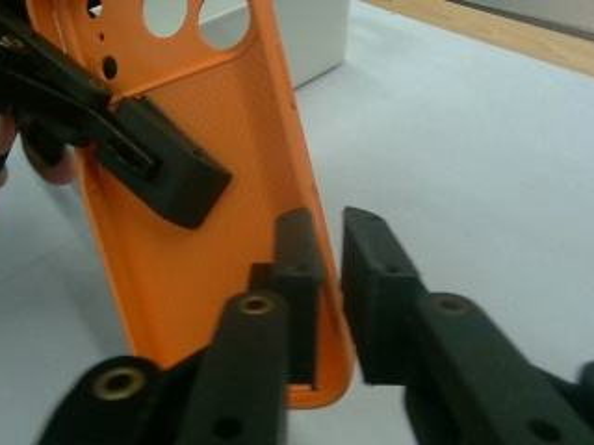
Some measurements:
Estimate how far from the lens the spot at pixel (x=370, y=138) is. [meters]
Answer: Approximately 0.326 meters
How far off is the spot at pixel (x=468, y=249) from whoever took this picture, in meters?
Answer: Approximately 0.251 meters
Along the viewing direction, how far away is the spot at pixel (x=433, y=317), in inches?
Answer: Approximately 2.5 inches
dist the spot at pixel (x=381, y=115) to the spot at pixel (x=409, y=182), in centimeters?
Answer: Approximately 8.1 centimeters
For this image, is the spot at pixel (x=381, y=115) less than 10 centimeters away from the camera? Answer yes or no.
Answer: No
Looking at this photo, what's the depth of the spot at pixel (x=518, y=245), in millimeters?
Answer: Approximately 249 millimeters
